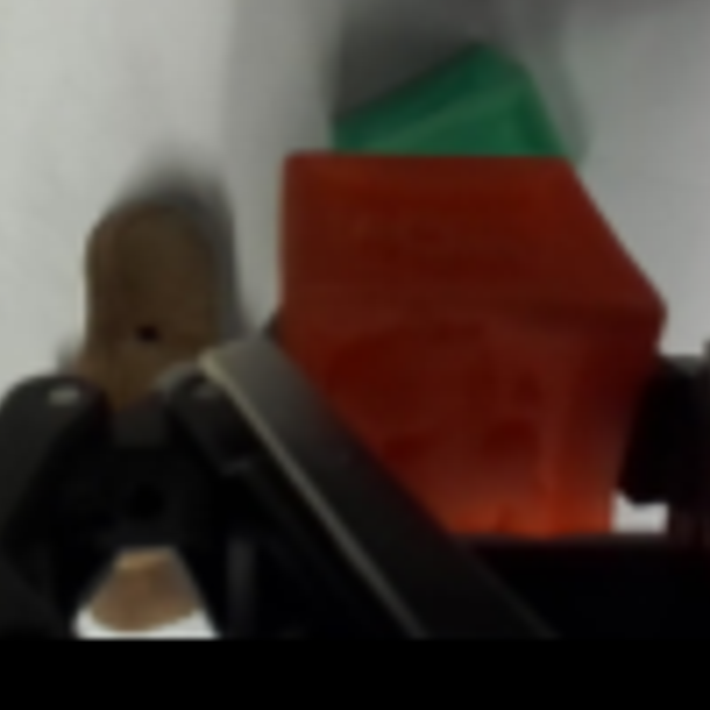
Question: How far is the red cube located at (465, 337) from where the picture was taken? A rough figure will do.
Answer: Approximately 12 cm.

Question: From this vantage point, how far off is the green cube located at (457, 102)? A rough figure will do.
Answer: It's about 21 cm away.

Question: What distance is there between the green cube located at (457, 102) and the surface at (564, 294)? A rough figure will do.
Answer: Looks like 10 cm.

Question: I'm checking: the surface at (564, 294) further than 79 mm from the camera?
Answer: yes

